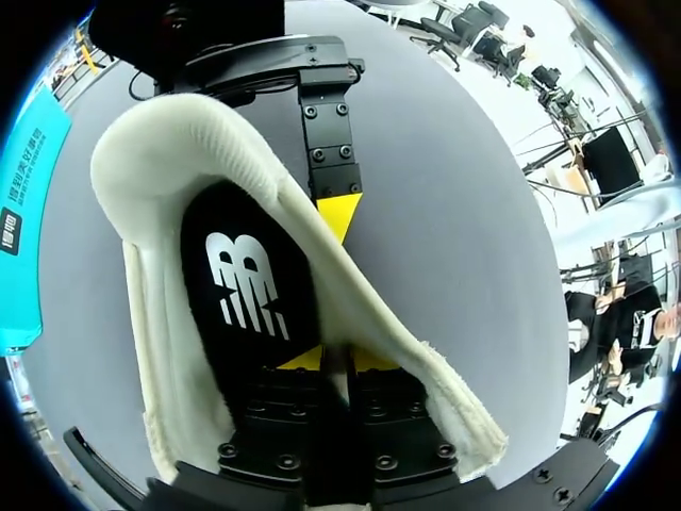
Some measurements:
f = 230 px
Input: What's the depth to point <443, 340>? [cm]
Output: 15.3 cm.
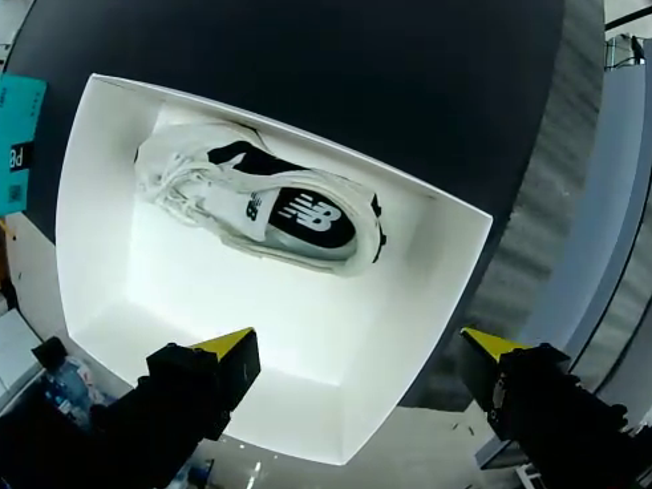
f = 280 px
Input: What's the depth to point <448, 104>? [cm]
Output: 27.8 cm.
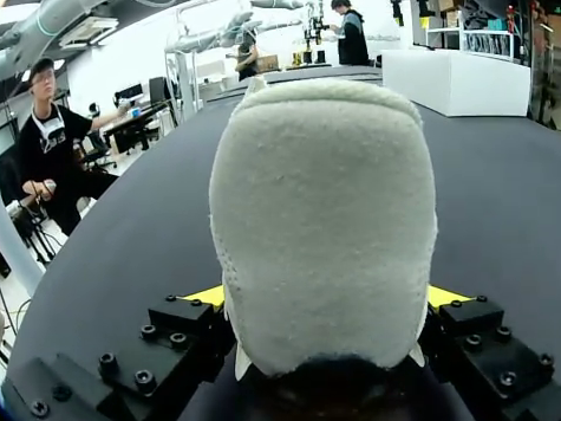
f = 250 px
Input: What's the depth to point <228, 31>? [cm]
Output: 131.1 cm.
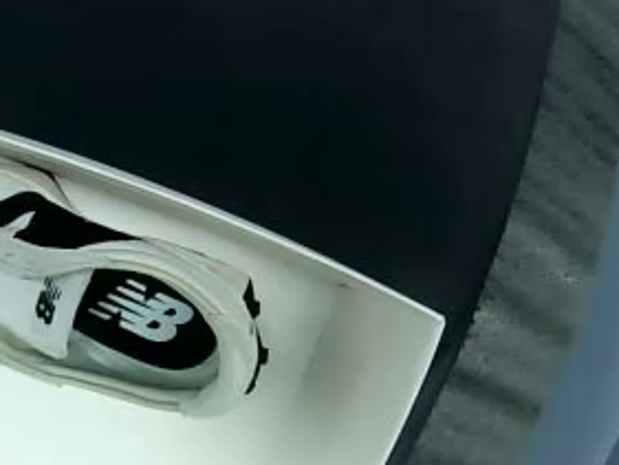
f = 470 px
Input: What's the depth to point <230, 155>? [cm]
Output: 31.5 cm.
